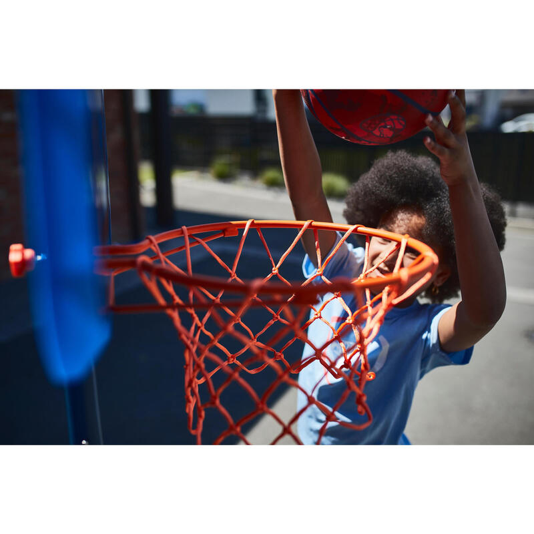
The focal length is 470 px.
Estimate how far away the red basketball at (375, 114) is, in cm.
110.5
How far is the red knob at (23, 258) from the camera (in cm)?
93.6
